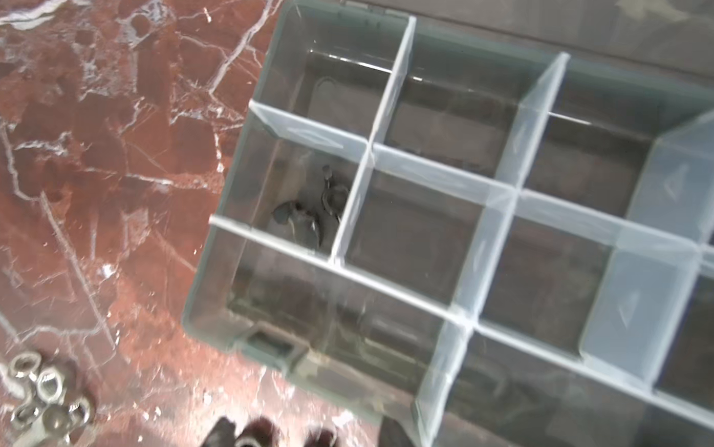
The spot at (231, 170) or the spot at (360, 295), which one's closer? -> spot at (231, 170)
what depth is the spot at (249, 81) at
Use cm. -> 25.2
Let me know the depth of the spot at (394, 342). Use cm. -> 22.9
depth from camera for the spot at (460, 106)
Use cm. -> 23.8
Tell me the distance from the camera to the spot at (561, 273). Use cm. -> 22.7
Could you estimate how far the spot at (683, 324) is from the camera, in cm? -> 22.2
How far is the spot at (249, 81) away from the spot at (460, 106), in cm? -> 14.8
The spot at (561, 273) and the spot at (231, 170): distance, in cm? -> 20.4
